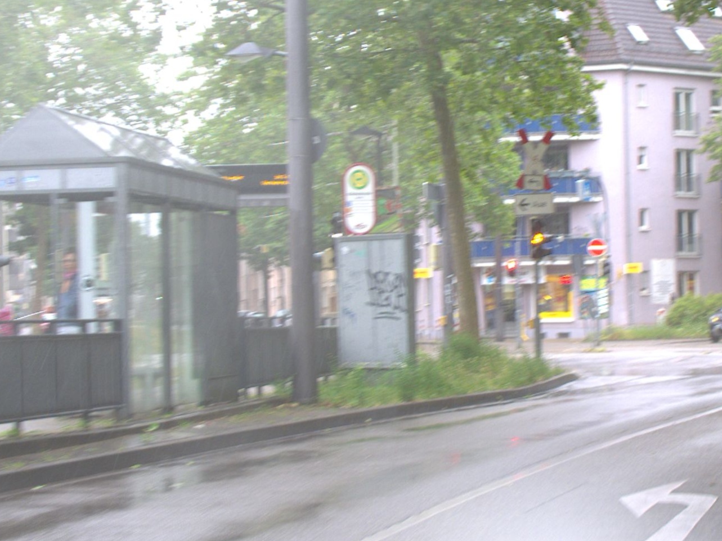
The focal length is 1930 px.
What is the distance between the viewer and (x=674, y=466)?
1548cm

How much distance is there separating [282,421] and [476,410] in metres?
6.11

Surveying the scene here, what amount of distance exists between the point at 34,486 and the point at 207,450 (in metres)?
3.55

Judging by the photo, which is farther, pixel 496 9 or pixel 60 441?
pixel 496 9

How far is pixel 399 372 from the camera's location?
26467 millimetres

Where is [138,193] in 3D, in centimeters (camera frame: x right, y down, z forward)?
(-218, -75, 1888)

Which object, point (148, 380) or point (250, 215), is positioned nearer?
point (148, 380)

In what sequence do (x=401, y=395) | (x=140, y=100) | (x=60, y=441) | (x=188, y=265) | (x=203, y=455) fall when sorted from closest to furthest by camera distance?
(x=60, y=441), (x=203, y=455), (x=188, y=265), (x=401, y=395), (x=140, y=100)

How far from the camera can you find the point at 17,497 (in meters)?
14.3

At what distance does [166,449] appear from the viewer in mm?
17699

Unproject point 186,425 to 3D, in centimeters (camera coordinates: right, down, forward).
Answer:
(-175, 155, 1936)

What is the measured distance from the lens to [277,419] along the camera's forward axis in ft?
69.8

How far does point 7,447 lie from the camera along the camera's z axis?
1550 cm

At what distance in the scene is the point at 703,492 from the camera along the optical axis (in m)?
12.9

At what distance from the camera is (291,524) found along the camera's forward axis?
11.5m

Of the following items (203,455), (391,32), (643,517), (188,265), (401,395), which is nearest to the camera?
(643,517)

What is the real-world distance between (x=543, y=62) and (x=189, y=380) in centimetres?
1920

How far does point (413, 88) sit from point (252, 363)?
10.6 metres

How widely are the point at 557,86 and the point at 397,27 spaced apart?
765 cm

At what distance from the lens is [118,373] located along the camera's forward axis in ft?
59.8

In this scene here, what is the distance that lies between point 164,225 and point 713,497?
8324mm

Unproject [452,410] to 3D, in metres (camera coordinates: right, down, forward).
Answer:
(1.22, 1.85, 25.78)
